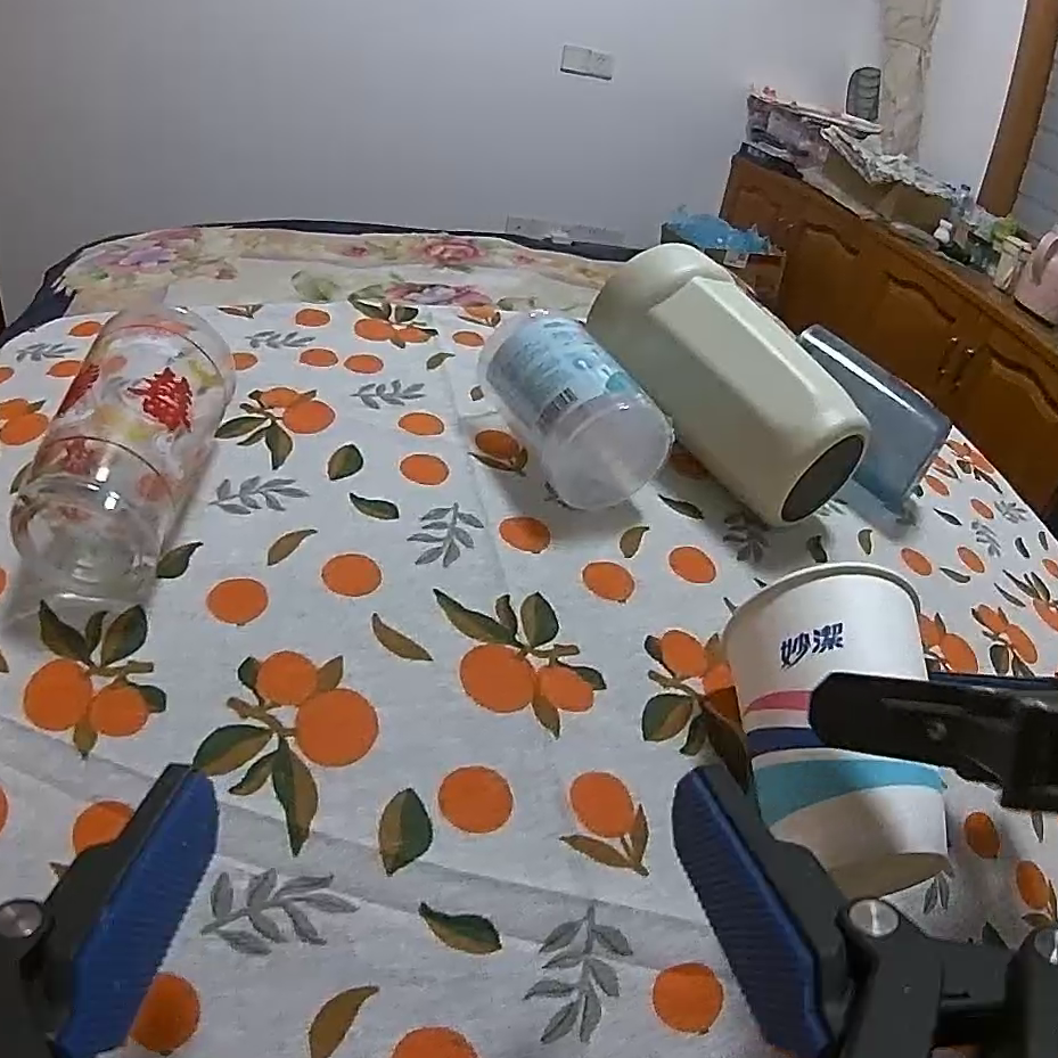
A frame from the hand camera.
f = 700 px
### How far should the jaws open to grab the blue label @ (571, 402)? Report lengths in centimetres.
4.9 centimetres

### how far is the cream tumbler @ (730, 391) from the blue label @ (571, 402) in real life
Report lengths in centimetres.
7.7 centimetres

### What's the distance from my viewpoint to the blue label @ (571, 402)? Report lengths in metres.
0.260 metres

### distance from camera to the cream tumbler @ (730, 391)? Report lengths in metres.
0.276 metres

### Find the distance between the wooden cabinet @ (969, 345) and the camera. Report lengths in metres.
1.204 metres

